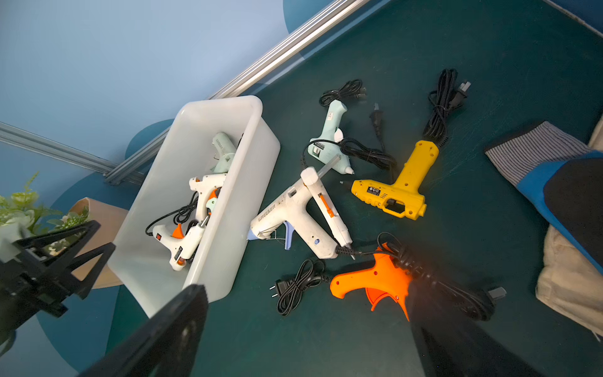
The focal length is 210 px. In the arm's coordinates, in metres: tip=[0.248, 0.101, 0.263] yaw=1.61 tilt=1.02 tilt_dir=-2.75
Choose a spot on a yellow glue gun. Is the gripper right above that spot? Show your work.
Yellow glue gun: pixel (399, 198)
Spot straight below the gripper: (391, 295)
Gap right in the image ≈ 0.032 m
Gap up in the image ≈ 0.117 m
Image right, in the arm's axes = (cos(yaw), sin(yaw)) = (cos(1.61), sin(1.61)) = (-0.039, 0.999)
Image up, in the arm's axes = (-sin(yaw), cos(yaw)) = (-0.999, -0.039)
Move = gap right · image right + gap up · image up = 0.032 · (-0.039, 0.999) + 0.117 · (-0.999, -0.039) = (-0.118, 0.027) m
Goal = tip + move = (0.248, 0.101) + (-0.118, 0.027) = (0.130, 0.128) m
Length of the move = √((-0.118)² + 0.027²) = 0.121 m
Lined up (within 0.02 m)? 0.121 ≥ 0.02, so no
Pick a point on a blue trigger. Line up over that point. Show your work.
Blue trigger: pixel (290, 228)
Spot straight below the gripper: (391, 295)
Gap right in the image ≈ -0.164 m
Gap up in the image ≈ 0.103 m
Image right, in the arm's axes = (cos(yaw), sin(yaw)) = (cos(1.61), sin(1.61)) = (-0.039, 0.999)
Image up, in the arm's axes = (-sin(yaw), cos(yaw)) = (-0.999, -0.039)
Move = gap right · image right + gap up · image up = -0.164 · (-0.039, 0.999) + 0.103 · (-0.999, -0.039) = (-0.097, -0.168) m
Goal = tip + move = (0.248, 0.101) + (-0.097, -0.168) = (0.151, -0.067) m
Length of the move = √((-0.097)² + (-0.168)²) = 0.194 m
Already lined up (within 0.02 m)? 0.194 ≥ 0.02, so no
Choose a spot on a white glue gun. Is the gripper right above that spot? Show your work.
White glue gun: pixel (285, 210)
Spot straight below the gripper: (391, 295)
Gap right in the image ≈ -0.154 m
Gap up in the image ≈ 0.126 m
Image right, in the arm's axes = (cos(yaw), sin(yaw)) = (cos(1.61), sin(1.61)) = (-0.039, 0.999)
Image up, in the arm's axes = (-sin(yaw), cos(yaw)) = (-0.999, -0.039)
Move = gap right · image right + gap up · image up = -0.154 · (-0.039, 0.999) + 0.126 · (-0.999, -0.039) = (-0.120, -0.159) m
Goal = tip + move = (0.248, 0.101) + (-0.120, -0.159) = (0.128, -0.058) m
Length of the move = √((-0.120)² + (-0.159)²) = 0.199 m
Lined up (within 0.02 m)? 0.199 ≥ 0.02, so no
